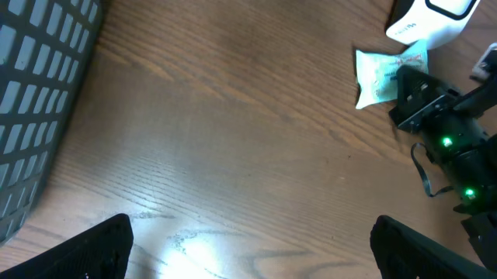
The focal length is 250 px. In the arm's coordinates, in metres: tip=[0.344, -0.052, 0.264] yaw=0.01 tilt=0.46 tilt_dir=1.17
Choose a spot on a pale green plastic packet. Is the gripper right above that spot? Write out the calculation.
Pale green plastic packet: at (378, 66)
Going straight down, the gripper lands at: (211, 155)
Error right in the image ≈ 0.258 m
Error up in the image ≈ 0.140 m
Image right, in the arm's axes = (cos(yaw), sin(yaw)) = (cos(0.01), sin(0.01)) = (1.000, 0.010)
Image up, in the arm's axes = (-sin(yaw), cos(yaw)) = (-0.010, 1.000)
Move = error right × image right + error up × image up = 0.258 × (1.000, 0.010) + 0.140 × (-0.010, 1.000) = (0.257, 0.143) m
New position = tip + move = (0.344, -0.052) + (0.257, 0.143) = (0.601, 0.091) m
Length of the move = √(0.257² + 0.143²) = 0.294 m
Lined up (within 0.02 m)? 0.294 ≥ 0.02, so no
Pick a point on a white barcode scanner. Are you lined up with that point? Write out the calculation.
White barcode scanner: at (430, 19)
Going straight down, the gripper lands at: (211, 155)
Error right in the image ≈ 0.297 m
Error up in the image ≈ 0.195 m
Image right, in the arm's axes = (cos(yaw), sin(yaw)) = (cos(0.01), sin(0.01)) = (1.000, 0.010)
Image up, in the arm's axes = (-sin(yaw), cos(yaw)) = (-0.010, 1.000)
Move = error right × image right + error up × image up = 0.297 × (1.000, 0.010) + 0.195 × (-0.010, 1.000) = (0.295, 0.198) m
New position = tip + move = (0.344, -0.052) + (0.295, 0.198) = (0.639, 0.146) m
Length of the move = √(0.295² + 0.198²) = 0.355 m
Lined up (within 0.02 m)? 0.355 ≥ 0.02, so no
